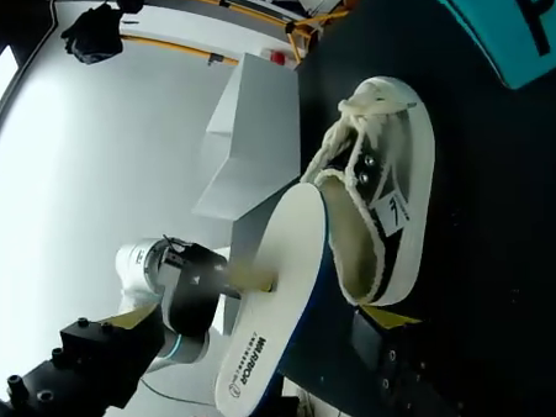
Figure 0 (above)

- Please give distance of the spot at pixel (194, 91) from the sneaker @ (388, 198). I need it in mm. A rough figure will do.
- 1780 mm
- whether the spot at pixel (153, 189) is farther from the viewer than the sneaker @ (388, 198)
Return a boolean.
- true
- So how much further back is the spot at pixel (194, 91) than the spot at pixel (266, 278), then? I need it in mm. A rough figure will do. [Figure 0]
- 1411 mm
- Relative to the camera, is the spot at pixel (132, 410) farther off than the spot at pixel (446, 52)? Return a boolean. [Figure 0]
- true
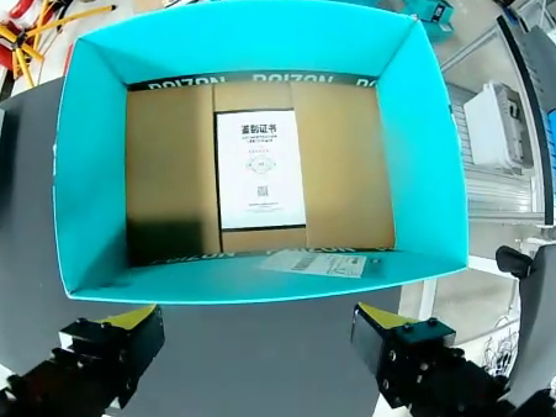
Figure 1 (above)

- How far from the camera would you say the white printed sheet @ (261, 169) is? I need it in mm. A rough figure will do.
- 350 mm
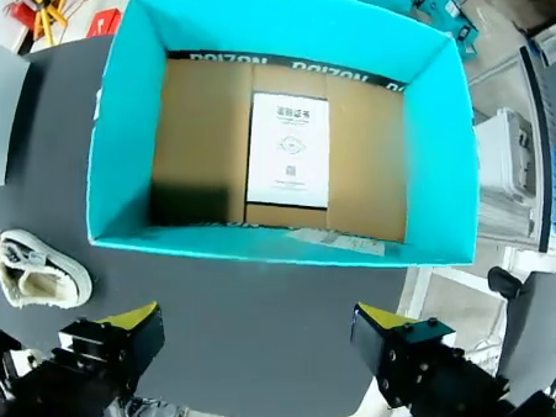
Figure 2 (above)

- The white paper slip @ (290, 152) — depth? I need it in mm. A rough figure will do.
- 363 mm
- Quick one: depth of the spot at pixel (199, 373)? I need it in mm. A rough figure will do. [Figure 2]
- 353 mm
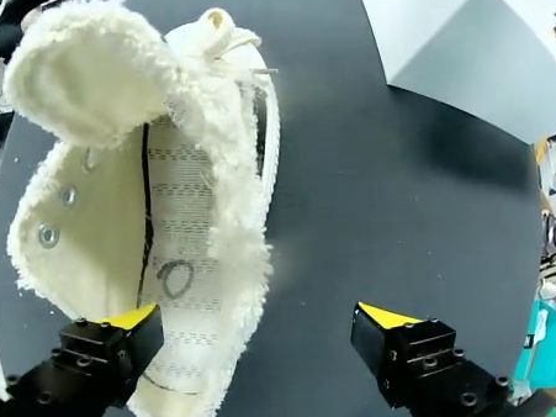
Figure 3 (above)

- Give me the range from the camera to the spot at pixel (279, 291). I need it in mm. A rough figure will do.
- 169 mm
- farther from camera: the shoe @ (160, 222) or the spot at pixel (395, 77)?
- the spot at pixel (395, 77)
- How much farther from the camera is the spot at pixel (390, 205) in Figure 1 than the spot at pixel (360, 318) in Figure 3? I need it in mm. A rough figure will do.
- 264 mm
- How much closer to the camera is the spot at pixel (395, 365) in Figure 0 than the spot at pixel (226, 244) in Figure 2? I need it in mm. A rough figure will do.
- 178 mm
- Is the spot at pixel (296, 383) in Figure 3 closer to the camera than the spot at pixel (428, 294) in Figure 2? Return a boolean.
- true
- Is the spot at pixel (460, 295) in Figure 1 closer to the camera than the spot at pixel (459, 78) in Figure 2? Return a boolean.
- false
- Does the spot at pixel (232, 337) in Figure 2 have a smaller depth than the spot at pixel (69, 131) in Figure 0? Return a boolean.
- true
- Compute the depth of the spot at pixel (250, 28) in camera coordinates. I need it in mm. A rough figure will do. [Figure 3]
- 192 mm
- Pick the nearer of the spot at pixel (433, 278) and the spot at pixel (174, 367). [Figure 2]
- the spot at pixel (174, 367)
